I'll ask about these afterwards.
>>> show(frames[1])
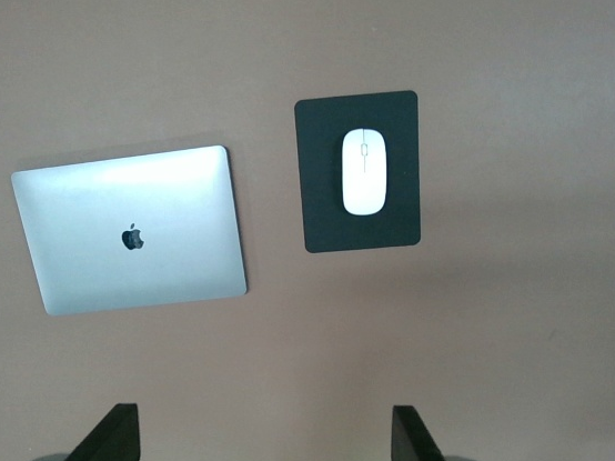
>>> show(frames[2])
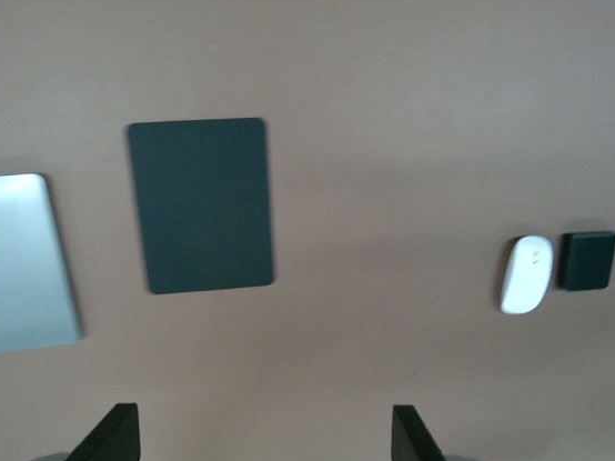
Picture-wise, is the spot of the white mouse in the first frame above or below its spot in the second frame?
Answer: above
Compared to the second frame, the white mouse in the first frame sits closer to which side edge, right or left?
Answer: left
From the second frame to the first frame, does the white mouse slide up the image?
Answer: yes
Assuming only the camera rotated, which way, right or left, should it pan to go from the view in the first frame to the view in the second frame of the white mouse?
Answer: left
